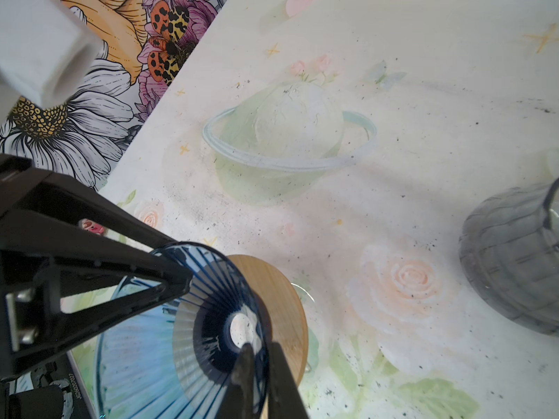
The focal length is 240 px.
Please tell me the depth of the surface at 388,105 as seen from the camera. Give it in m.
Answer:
approximately 0.307 m
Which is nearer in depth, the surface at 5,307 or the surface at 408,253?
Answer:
the surface at 5,307
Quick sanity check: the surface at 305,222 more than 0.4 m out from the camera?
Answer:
no
